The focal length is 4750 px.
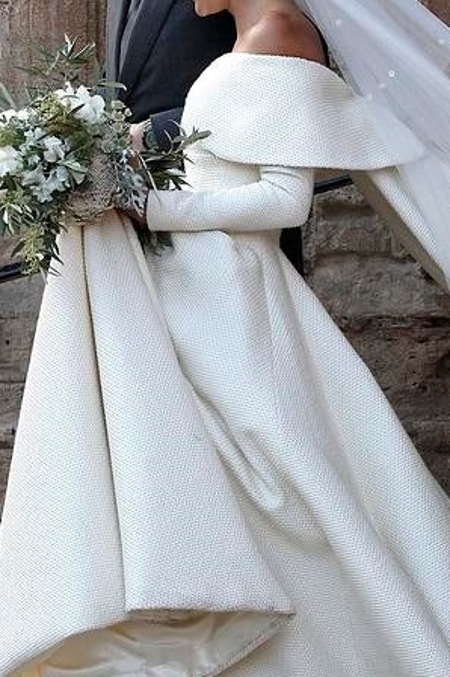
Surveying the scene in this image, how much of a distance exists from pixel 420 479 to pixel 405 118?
700 millimetres

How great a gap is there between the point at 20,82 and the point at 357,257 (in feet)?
3.62

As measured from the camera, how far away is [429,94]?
29.2ft

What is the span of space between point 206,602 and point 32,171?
0.81m

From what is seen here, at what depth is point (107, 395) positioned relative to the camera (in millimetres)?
8648

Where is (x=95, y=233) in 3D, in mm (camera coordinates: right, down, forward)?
(-239, -194, 8779)

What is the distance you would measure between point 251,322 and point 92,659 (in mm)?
754

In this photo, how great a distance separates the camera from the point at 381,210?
9.31 m

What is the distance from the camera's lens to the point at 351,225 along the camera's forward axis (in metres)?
11.5

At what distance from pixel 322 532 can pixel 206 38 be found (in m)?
1.57

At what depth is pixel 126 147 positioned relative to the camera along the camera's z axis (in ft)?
28.0

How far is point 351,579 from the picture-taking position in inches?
339

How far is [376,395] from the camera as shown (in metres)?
8.95

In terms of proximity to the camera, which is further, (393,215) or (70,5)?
(70,5)

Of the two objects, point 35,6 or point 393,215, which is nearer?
point 393,215

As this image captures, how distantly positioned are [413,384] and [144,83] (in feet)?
6.07

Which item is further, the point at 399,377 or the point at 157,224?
the point at 399,377

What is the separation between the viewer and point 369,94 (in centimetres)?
898

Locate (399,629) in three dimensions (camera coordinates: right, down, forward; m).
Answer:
(0.31, 0.52, 8.53)

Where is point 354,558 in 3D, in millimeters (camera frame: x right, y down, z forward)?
(233, 396, 8574)

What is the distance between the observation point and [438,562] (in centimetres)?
871
